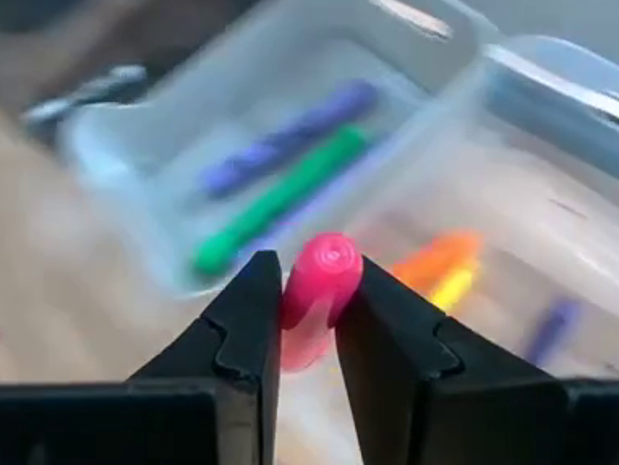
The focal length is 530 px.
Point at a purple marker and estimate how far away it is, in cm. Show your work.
Location: (350, 101)
Edges: (204, 191), (374, 87)
Size in the image = √((374 − 204)² + (191 − 87)²) = 199 px
True size ≈ 12.3 cm
Distance = focal length × true size / size in the image = 530 × 12.3 / 199 = 32.8 cm
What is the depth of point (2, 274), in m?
0.35
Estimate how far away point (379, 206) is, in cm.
27.1
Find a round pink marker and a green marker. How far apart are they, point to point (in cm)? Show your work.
Round pink marker: at (324, 277), depth ≈ 8.5 cm
Green marker: at (332, 156), depth ≈ 30.7 cm
Difference in the image plane ≈ 4.3 cm
Depth difference = 30.7 − 8.5 = 22.2 cm
Distance = √(difference in the image plane² + depth difference²) = √(4.3² + 22.2²) = 22.6 cm
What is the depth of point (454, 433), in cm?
5.3
